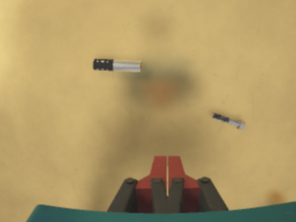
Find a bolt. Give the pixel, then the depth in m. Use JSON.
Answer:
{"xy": [229, 121], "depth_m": 0.223}

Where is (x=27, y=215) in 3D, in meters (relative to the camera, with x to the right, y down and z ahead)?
(-0.182, 0.155, 0.295)

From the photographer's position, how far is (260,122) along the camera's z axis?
0.755 ft

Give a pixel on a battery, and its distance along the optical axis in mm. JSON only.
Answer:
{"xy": [117, 65], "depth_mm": 205}

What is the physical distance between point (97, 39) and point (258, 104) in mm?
174

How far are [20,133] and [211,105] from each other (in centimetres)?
21.6

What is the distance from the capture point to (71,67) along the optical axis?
0.714 ft

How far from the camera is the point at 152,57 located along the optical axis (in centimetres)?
21.2

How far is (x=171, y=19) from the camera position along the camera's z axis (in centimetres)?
19.9

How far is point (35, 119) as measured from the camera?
23.9 cm

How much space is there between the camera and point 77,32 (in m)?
0.21

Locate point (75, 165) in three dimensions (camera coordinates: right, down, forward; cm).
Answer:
(-8.4, 6.2, 25.6)

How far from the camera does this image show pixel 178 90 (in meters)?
0.22

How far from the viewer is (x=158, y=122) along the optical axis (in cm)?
23.4
